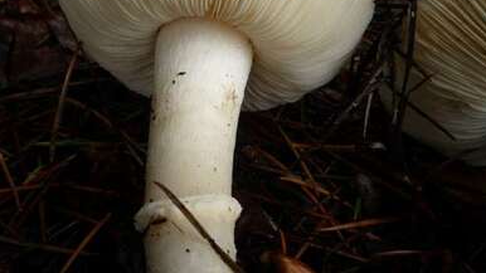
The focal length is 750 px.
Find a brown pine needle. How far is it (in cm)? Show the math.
Location: (62, 103)
Edge pixels: (49, 161), (78, 45)
Size in the image = √((78 - 49)² + (161 - 45)²) = 120 px
Real size ≈ 4.0 cm
Depth = focal length × real size / size in the image = 750 × 4.0 / 120 = 25.0 cm
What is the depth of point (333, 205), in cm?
25.1
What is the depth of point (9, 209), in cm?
24.0
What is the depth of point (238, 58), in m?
0.23
